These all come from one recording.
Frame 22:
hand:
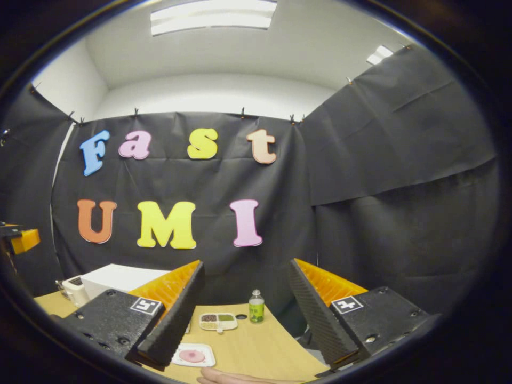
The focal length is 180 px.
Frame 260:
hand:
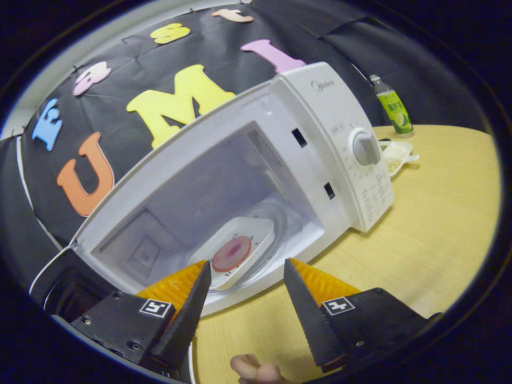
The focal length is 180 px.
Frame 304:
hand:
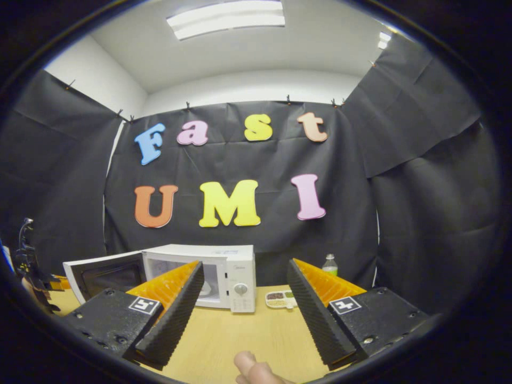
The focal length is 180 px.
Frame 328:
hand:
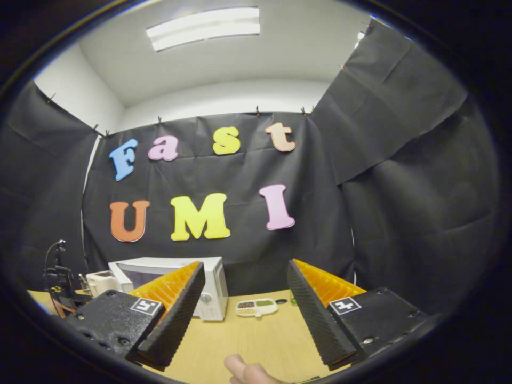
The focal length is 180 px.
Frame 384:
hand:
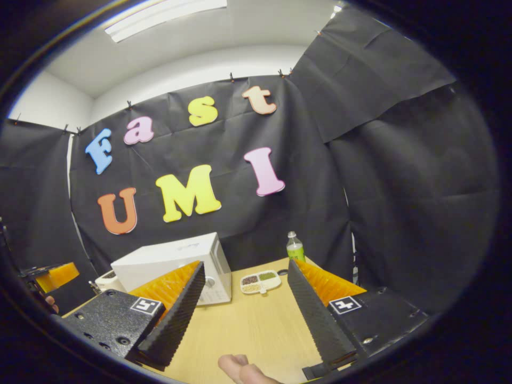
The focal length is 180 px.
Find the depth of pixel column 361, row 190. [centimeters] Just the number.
81.0
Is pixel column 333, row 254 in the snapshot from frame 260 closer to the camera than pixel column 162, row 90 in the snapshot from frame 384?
Yes.
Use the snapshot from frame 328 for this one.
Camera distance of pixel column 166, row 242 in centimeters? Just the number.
88.9
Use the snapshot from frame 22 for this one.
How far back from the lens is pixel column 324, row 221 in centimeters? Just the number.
94.2
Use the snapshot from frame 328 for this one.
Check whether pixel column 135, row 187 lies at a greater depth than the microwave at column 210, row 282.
Yes.
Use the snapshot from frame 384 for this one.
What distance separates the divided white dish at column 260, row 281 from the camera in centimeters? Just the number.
63.2
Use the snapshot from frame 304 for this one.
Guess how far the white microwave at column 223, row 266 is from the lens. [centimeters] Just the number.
49.4
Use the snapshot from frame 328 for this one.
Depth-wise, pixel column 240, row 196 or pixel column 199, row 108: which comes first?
pixel column 240, row 196
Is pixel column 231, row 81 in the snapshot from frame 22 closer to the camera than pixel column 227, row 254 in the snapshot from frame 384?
No.
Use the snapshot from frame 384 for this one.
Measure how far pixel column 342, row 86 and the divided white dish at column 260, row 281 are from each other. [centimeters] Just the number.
113.9
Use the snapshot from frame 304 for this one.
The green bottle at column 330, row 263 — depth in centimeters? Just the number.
56.2
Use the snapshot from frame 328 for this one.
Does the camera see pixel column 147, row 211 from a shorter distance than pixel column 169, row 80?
Yes.
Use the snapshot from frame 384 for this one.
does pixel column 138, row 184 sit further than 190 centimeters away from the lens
No.
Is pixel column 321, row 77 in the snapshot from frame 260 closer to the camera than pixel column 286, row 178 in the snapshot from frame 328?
Yes.
